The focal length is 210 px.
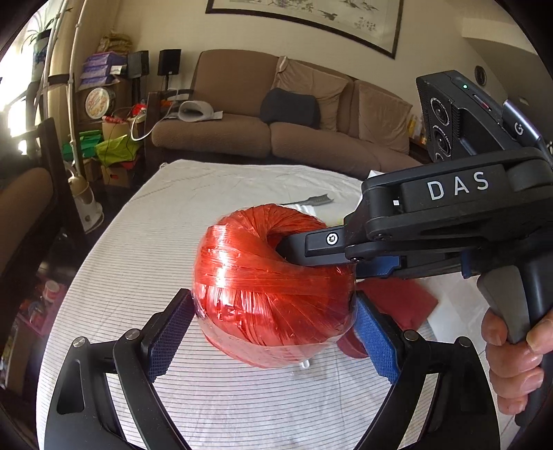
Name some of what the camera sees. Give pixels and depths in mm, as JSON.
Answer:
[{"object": "striped tablecloth", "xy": [145, 242], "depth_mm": 279}]

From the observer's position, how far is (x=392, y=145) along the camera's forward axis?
4.601ft

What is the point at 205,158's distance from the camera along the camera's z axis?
0.974m

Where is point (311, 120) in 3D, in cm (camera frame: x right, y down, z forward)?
(25.0, -67.8, 119.1)

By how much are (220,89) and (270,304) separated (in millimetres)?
1548

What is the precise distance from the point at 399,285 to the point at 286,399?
17.7cm

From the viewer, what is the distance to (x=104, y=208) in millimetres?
911

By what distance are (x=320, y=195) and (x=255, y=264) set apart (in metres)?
0.432

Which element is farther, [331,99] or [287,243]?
[331,99]

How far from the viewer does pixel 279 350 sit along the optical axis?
9.0 centimetres

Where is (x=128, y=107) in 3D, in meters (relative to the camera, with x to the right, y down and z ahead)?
(-1.046, -0.886, 1.097)

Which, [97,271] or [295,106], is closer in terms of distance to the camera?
[97,271]

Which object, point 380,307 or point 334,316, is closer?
point 334,316

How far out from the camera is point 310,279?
0.287 feet

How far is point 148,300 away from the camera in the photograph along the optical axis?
210 mm

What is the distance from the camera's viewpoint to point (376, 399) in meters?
0.154

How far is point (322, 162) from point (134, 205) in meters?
0.896

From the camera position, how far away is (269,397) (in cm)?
15.4
